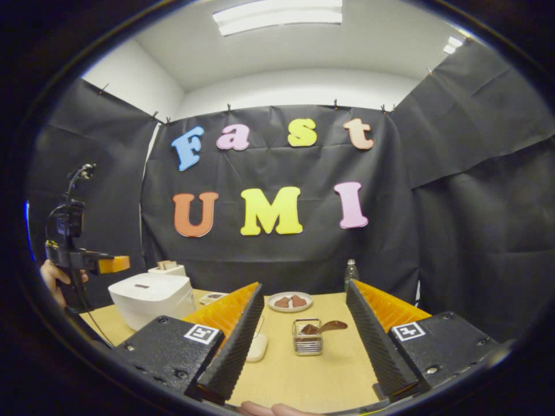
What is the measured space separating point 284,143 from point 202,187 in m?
0.615

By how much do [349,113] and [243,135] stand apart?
799 millimetres

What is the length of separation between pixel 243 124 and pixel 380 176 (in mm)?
1012

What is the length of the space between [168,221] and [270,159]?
30.35 inches

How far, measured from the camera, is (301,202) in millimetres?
1054

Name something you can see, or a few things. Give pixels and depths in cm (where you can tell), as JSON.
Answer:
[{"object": "wire chopstick holder", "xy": [307, 338]}, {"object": "plate", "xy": [289, 301], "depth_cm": 74.2}]

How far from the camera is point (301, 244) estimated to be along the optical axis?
3.263ft

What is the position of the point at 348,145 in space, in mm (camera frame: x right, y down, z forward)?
(449, -466, 1066)

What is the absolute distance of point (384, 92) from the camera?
1.349 metres

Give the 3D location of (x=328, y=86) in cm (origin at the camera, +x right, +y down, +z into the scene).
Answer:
(47.2, -144.0, 145.9)

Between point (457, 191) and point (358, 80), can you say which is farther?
point (358, 80)

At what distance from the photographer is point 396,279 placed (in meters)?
0.861

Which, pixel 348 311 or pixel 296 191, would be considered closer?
pixel 348 311

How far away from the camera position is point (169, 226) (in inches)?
38.92

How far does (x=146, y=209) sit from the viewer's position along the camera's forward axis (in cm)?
96.2

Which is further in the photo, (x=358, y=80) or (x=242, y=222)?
(x=358, y=80)

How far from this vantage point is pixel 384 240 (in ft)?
3.046

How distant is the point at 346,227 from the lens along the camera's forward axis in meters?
0.971
